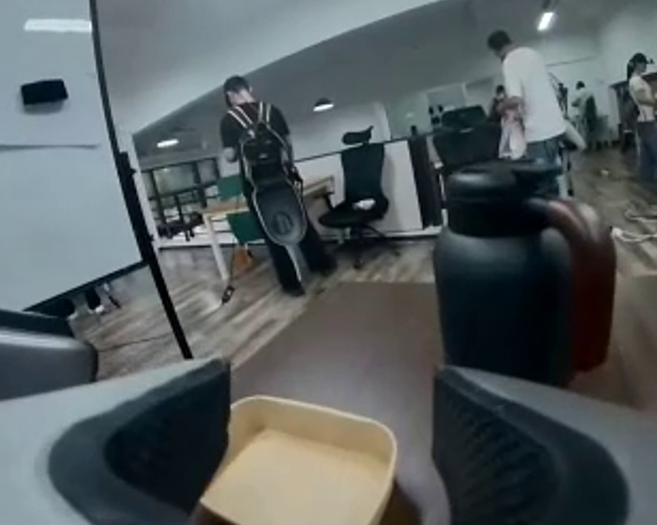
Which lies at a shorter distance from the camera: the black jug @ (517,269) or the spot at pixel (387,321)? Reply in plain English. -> Looking at the black jug @ (517,269) and the spot at pixel (387,321), what sits nearer the lens is the black jug @ (517,269).
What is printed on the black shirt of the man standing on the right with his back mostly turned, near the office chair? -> His shirt is white, not black, and no print can be made out on it.
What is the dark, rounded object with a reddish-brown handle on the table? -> A jug
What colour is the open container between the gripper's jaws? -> The container is pale yellow or beige.
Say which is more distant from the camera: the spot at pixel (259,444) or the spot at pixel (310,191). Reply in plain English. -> Of the spot at pixel (259,444) and the spot at pixel (310,191), the one sitting further away is the spot at pixel (310,191).
